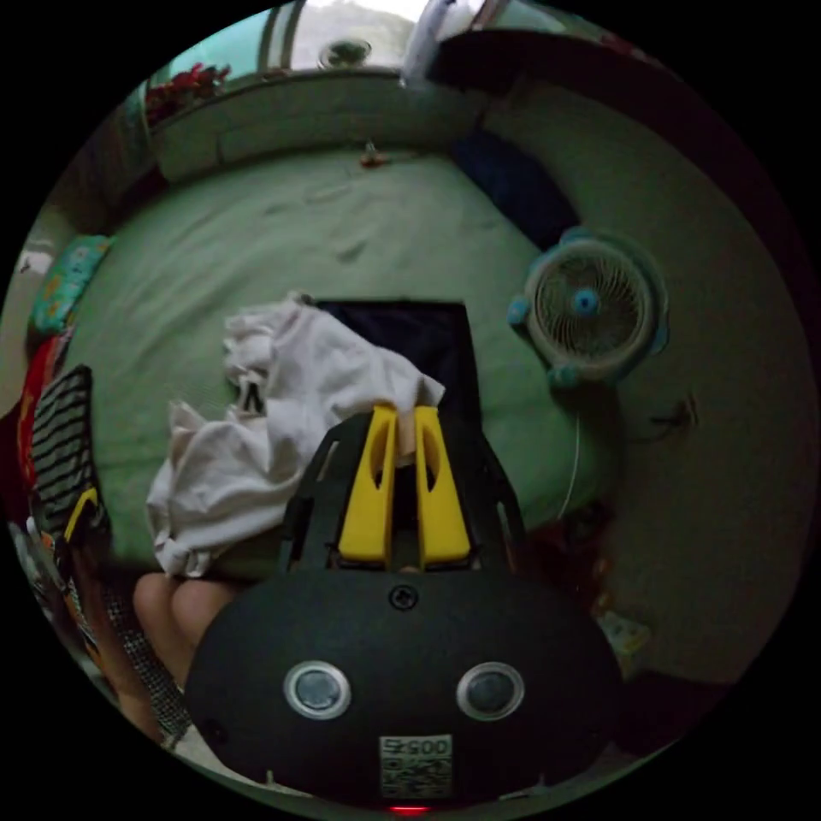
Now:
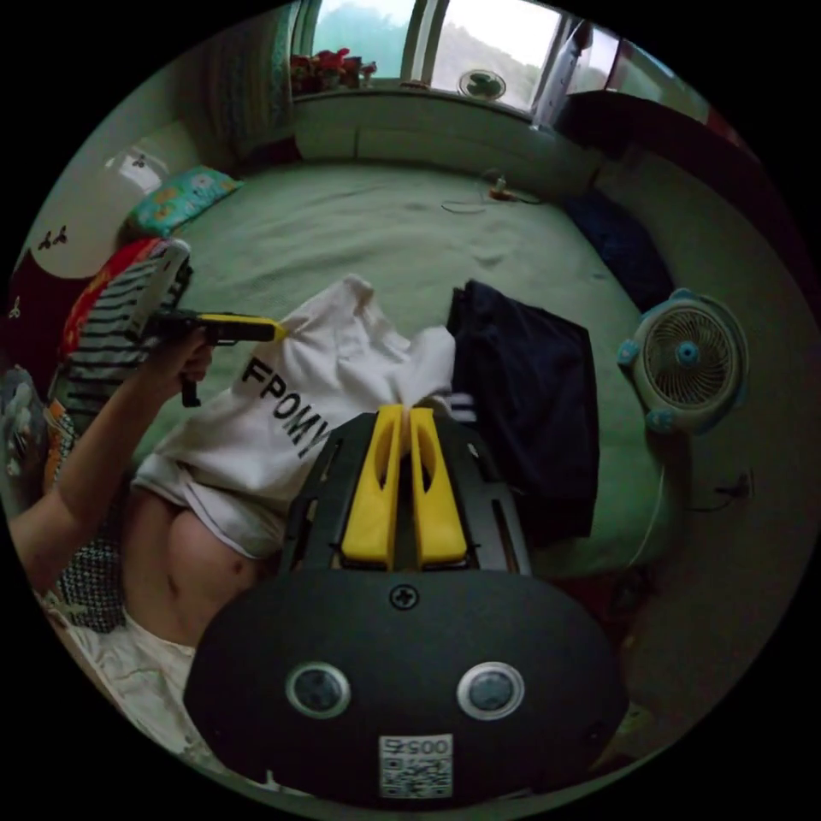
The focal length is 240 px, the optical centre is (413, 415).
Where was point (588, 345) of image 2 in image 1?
[464, 322]
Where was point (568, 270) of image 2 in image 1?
[447, 231]
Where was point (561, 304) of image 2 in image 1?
[436, 277]
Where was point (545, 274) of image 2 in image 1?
[417, 245]
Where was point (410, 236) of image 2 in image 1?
[267, 252]
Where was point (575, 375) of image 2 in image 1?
[446, 365]
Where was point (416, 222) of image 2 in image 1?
[274, 231]
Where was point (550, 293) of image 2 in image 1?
[423, 268]
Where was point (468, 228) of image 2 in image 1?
[329, 218]
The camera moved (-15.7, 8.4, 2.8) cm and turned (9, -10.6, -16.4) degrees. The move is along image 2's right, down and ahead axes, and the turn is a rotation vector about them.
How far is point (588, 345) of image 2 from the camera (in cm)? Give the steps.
In image 1: (464, 322)
Lens distortion: too large to triangulate
Depth by eye ≈ 44.4 cm
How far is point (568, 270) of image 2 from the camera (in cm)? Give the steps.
In image 1: (447, 231)
Lens distortion: too large to triangulate
Depth by eye ≈ 63.4 cm
